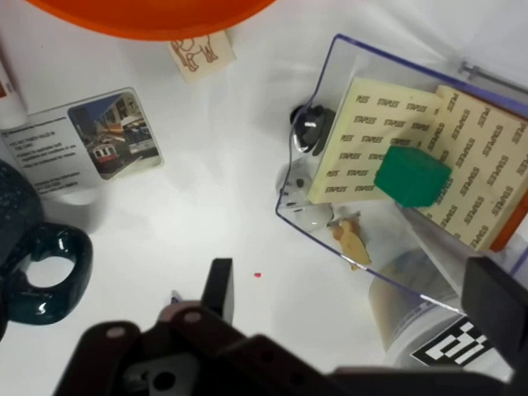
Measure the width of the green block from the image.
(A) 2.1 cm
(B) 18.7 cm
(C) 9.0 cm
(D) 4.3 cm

(D) 4.3 cm

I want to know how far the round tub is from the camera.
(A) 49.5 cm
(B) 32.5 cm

(B) 32.5 cm

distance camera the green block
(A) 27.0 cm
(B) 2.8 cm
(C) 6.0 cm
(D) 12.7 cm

(A) 27.0 cm

